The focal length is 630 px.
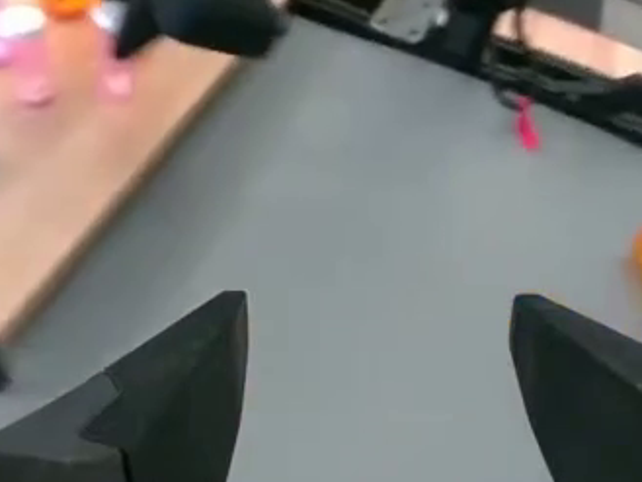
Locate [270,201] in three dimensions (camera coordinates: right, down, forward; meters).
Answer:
(-0.038, -0.030, 0.474)

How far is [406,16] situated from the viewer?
0.609 meters

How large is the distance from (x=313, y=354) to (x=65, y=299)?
0.527 ft

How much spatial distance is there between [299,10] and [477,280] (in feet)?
1.074

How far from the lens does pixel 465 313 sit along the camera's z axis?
44.8cm

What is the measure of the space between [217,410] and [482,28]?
562 mm

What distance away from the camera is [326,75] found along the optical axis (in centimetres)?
57.0

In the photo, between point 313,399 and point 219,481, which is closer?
point 219,481

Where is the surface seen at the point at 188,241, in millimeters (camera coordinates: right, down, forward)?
(-93, 0, 443)

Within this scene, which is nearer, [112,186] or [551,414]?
[551,414]

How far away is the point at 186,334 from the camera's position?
0.287 ft

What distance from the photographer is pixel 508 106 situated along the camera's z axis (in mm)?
587

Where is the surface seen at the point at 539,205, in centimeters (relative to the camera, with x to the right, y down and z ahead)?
(18.1, -2.9, 52.2)

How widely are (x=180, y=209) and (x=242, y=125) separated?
0.327 feet

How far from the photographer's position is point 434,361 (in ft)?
1.387

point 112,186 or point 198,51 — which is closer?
point 112,186

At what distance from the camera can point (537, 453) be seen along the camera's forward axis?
0.400 m

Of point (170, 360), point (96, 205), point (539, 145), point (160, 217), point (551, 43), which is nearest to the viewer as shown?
point (170, 360)

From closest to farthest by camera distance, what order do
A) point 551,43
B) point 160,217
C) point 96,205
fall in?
1. point 96,205
2. point 160,217
3. point 551,43

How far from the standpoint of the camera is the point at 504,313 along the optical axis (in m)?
0.454

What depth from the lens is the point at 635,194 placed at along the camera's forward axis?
0.551m

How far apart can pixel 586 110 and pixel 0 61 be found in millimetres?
499

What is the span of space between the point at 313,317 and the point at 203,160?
154mm
